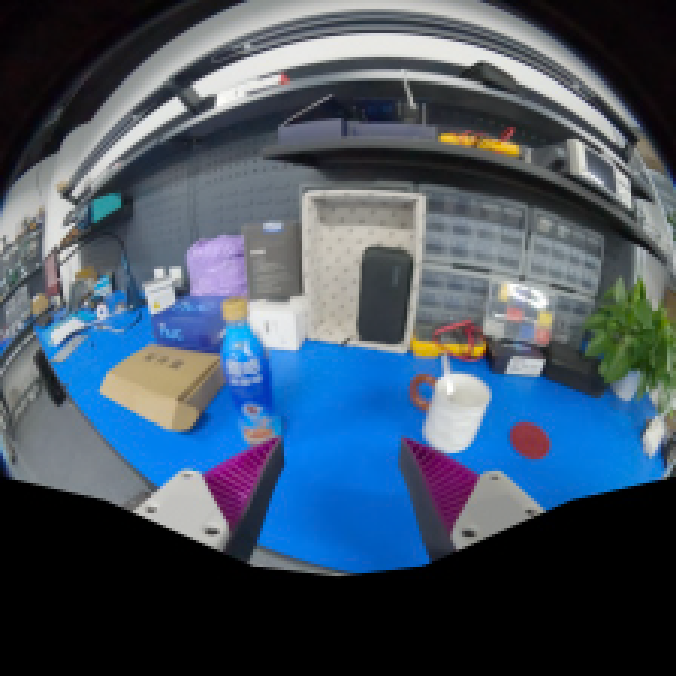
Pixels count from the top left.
the dark screen located at (369, 279) measured width (mm): 104
nearer the camera, the dark screen located at (369, 279) or the cardboard box located at (161, 384): cardboard box
foreground pick, the white cup located at (457, 408) vs the blue table located at (348, 454): white cup
